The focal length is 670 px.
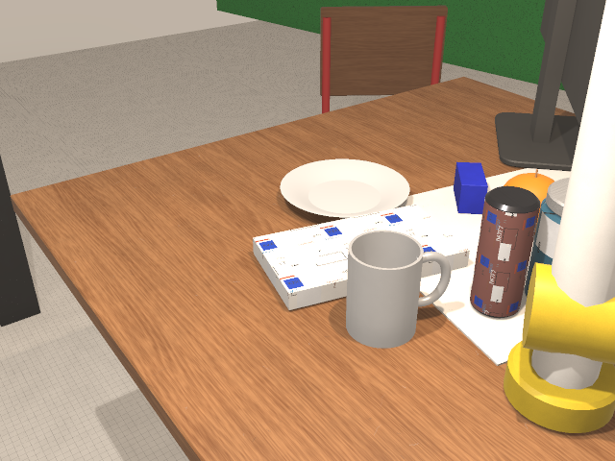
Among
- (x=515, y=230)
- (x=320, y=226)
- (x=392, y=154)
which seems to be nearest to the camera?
(x=515, y=230)

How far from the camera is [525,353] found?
61.0 cm

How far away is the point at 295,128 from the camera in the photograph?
3.862 feet

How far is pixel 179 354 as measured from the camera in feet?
2.174

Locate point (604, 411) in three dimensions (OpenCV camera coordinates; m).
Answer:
(0.251, 0.153, 0.564)

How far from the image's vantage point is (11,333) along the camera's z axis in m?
2.082

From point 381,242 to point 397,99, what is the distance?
2.229 feet

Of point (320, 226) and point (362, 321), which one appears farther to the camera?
point (320, 226)

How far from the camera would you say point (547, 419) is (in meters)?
0.570

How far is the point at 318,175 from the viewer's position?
3.231 ft

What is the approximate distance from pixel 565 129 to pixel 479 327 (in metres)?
0.583

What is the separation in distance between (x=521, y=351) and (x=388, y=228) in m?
0.259

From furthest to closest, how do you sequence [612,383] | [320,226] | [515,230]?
[320,226] > [515,230] > [612,383]

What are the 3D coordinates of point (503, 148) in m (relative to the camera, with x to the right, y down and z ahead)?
(0.313, -0.131, 1.069)

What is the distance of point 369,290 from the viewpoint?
639mm

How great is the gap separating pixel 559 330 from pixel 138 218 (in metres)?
0.571

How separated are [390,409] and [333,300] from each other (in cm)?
17.0

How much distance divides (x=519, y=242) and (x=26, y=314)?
187.0 centimetres

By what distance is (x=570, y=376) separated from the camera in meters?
0.564

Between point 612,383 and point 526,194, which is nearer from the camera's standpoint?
point 612,383

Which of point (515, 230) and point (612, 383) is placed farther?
point (515, 230)

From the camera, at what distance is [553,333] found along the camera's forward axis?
0.539 metres

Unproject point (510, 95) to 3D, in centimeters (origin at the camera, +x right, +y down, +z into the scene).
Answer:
(40.3, -26.7, 132.3)
